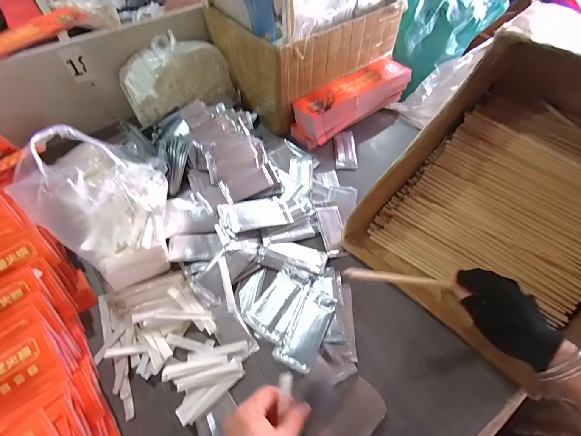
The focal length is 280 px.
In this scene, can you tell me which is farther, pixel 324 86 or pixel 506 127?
pixel 324 86

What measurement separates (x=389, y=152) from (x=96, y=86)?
73.1cm

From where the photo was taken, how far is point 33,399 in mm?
350

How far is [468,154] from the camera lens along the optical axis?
535mm

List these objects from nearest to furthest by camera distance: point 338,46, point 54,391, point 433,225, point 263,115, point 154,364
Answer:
point 54,391
point 154,364
point 433,225
point 338,46
point 263,115

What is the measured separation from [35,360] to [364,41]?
2.850ft

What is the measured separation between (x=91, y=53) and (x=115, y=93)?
0.092m

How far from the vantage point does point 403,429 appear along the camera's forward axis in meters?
0.398

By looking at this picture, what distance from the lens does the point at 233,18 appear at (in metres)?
0.624

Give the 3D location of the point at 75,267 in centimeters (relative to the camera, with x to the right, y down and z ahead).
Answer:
(-38.5, 8.9, 51.1)

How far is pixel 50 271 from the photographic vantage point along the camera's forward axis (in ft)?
1.461

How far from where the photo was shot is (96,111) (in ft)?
2.265

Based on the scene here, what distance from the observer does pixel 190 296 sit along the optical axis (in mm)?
479

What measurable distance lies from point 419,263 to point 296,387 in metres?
0.297

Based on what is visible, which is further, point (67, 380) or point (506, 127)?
point (506, 127)

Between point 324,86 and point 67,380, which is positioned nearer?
point 67,380

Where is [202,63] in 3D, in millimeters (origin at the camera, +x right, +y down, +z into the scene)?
(-214, -375, 693)

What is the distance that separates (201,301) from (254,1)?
58.8cm

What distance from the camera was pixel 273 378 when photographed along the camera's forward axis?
0.426m

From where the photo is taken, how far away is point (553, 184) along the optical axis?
19.04 inches

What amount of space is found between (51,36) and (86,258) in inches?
20.45

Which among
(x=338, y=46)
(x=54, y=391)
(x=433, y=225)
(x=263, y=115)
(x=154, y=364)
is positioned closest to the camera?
(x=54, y=391)

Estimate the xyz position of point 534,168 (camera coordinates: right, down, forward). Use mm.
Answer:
(427, -86, 497)
